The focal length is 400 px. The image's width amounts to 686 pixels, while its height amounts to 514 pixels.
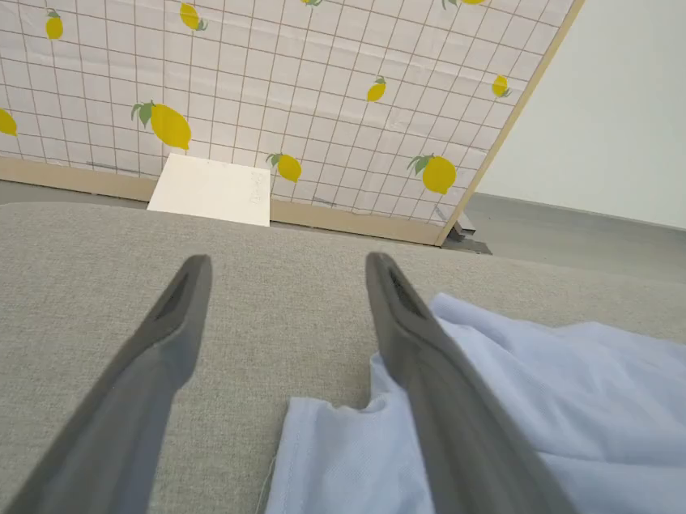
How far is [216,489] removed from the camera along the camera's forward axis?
0.615 feet

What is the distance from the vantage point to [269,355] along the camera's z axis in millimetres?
251

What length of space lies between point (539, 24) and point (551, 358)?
2.096ft

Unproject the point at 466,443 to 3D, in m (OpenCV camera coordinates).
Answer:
(0.019, 0.029, 0.067)

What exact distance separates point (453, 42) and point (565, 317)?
1.703 ft

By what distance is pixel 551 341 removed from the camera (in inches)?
11.62

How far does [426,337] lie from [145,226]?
0.960 feet

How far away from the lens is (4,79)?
1.940 ft

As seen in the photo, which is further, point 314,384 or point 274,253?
point 274,253

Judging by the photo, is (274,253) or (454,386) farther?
(274,253)

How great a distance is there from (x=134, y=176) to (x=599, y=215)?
4.244 feet

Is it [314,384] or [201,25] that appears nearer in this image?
[314,384]

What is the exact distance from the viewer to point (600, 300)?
0.422m

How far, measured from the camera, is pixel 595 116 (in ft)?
3.464

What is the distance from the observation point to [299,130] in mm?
757

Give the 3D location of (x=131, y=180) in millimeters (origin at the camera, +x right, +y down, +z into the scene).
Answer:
(-436, -158, 766)

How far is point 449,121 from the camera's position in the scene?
794 mm
